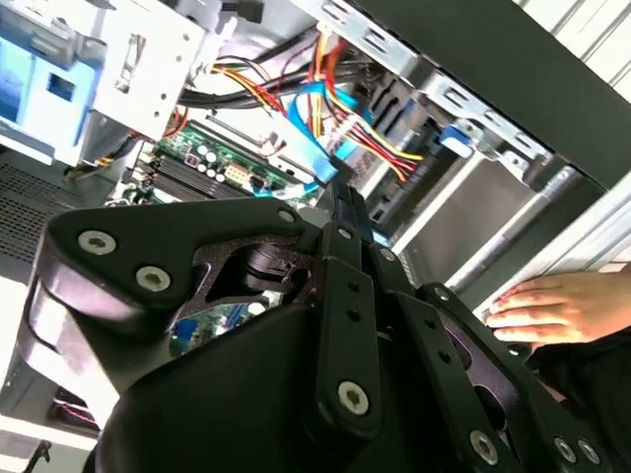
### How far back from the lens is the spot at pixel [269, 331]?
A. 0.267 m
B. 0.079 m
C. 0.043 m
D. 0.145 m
B. 0.079 m

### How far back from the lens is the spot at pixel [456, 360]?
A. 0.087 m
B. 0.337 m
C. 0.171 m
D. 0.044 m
A. 0.087 m

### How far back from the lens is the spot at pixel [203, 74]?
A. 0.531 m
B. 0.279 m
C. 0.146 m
B. 0.279 m

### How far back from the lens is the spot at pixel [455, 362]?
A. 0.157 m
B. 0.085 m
B. 0.085 m

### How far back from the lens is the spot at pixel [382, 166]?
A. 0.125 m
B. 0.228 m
B. 0.228 m

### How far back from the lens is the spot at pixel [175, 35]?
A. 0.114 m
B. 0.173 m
B. 0.173 m

